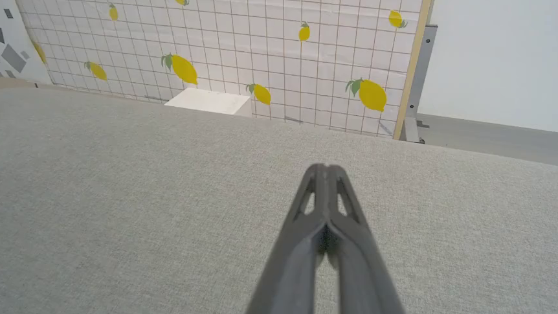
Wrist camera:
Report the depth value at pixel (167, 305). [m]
0.231 m.

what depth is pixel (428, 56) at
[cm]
92.9 cm.

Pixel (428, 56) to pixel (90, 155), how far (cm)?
92.5 cm.

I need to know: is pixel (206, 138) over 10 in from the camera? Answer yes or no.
Yes.

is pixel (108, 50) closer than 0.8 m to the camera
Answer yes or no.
No.

